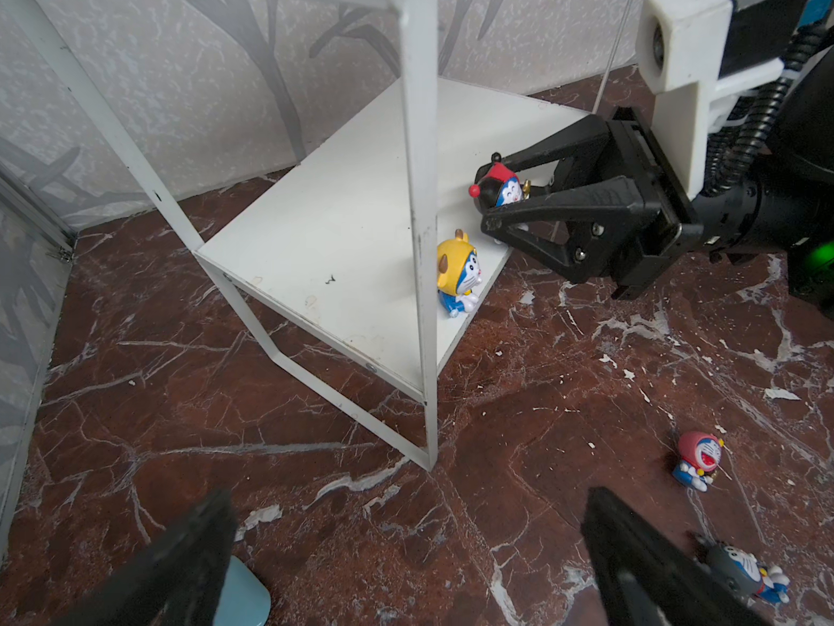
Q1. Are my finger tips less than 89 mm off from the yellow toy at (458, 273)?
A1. no

